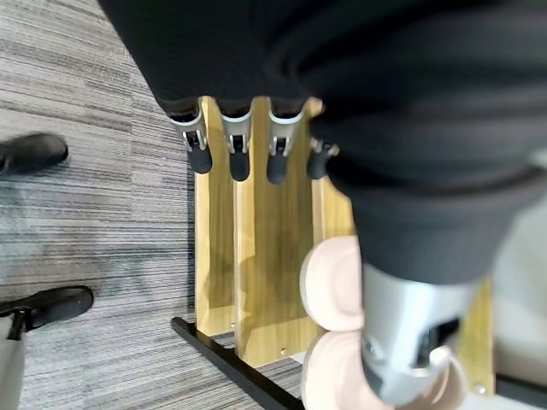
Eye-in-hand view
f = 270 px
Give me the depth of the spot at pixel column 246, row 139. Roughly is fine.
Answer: The picture puts the spot at pixel column 246, row 139 at a depth of 156 millimeters.
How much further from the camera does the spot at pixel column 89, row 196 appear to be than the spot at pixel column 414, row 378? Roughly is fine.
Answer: Behind the spot at pixel column 414, row 378, at a greater camera distance, sits the spot at pixel column 89, row 196, by 518 millimeters.
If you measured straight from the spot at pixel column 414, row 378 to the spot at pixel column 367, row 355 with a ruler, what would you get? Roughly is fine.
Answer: A string stretched from the spot at pixel column 414, row 378 to the spot at pixel column 367, row 355 would measure 11 millimeters.
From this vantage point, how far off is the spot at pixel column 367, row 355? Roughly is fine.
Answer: The spot at pixel column 367, row 355 has a depth from the camera of 67 millimeters.
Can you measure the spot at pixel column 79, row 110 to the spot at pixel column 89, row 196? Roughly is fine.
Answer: The direct distance between the spot at pixel column 79, row 110 and the spot at pixel column 89, row 196 works out to 183 millimeters.
